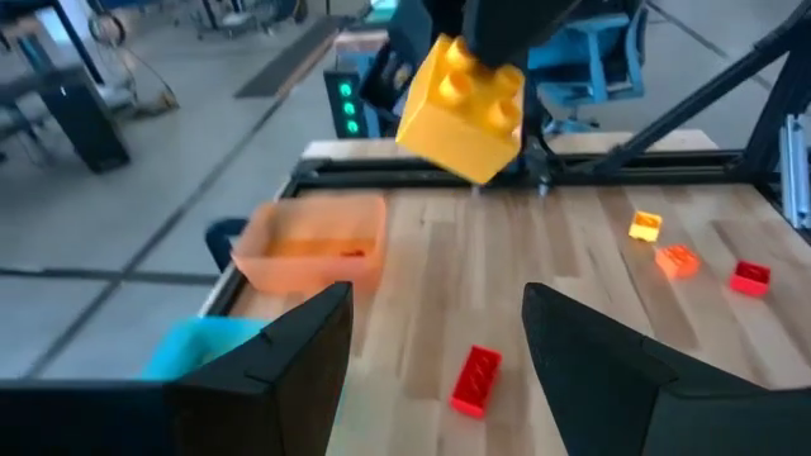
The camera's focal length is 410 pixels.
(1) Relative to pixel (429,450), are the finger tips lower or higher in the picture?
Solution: The finger tips are higher in the picture.
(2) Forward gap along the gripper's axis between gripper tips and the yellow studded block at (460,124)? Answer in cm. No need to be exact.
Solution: 2 cm in the pointing direction.
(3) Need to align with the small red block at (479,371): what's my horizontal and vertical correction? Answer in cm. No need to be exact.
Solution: It needs 6 cm to the right and 21 cm down.
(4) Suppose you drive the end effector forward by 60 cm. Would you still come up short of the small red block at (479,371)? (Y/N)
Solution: N
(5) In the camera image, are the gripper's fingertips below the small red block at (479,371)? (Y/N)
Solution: N.
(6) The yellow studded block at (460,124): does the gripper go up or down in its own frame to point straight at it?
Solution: In the gripper's frame, the vertical direction toward the yellow studded block at (460,124) is up.
